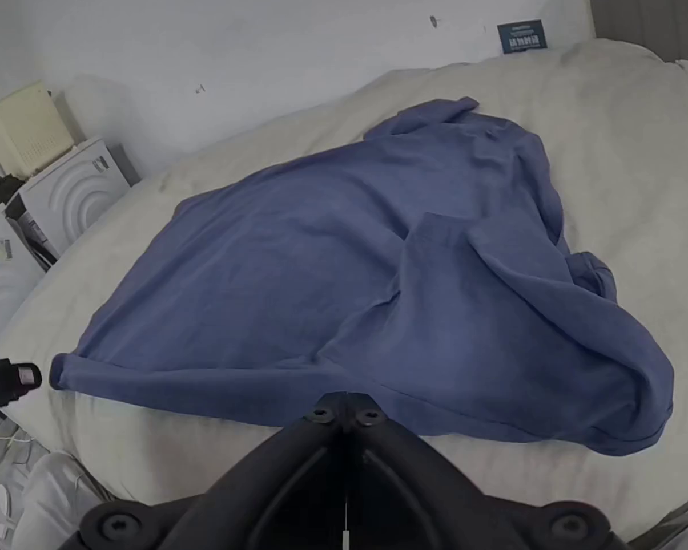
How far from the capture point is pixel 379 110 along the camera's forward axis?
0.66 meters

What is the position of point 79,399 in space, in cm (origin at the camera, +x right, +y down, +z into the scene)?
(-33.4, 16.5, 30.4)

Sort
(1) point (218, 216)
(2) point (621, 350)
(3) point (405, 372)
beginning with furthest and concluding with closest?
(1) point (218, 216), (3) point (405, 372), (2) point (621, 350)

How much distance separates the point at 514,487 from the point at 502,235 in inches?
6.75

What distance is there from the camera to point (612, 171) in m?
0.25

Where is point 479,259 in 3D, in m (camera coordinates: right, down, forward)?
(0.099, -0.010, 0.224)

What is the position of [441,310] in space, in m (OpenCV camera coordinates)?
(0.066, 0.024, 0.212)

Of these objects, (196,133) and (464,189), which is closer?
(464,189)

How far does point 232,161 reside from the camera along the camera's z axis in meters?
0.79

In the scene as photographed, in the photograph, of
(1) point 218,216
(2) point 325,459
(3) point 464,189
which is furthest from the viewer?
(1) point 218,216

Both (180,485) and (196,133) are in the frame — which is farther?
(196,133)

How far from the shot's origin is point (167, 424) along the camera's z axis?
23.9 centimetres

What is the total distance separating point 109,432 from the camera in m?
0.26

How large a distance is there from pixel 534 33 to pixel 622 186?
1029 mm

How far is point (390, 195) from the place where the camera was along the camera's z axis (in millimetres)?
346

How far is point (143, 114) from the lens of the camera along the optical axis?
125.9 cm

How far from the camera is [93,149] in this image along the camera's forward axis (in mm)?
1184

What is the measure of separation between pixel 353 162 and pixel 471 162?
0.17 m

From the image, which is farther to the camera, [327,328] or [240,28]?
[240,28]

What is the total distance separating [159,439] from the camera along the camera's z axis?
0.770ft

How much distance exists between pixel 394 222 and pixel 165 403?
26.4cm

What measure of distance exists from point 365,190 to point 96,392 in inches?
14.97

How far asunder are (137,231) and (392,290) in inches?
26.23
